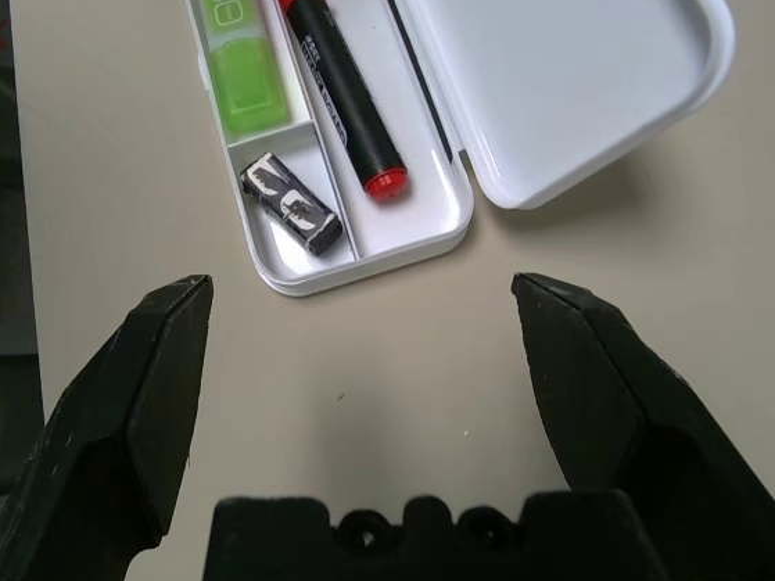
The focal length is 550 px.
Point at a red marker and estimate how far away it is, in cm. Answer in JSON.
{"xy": [381, 172], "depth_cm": 20.4}
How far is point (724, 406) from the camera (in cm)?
18.5
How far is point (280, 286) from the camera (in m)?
0.20
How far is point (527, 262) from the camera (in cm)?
20.5
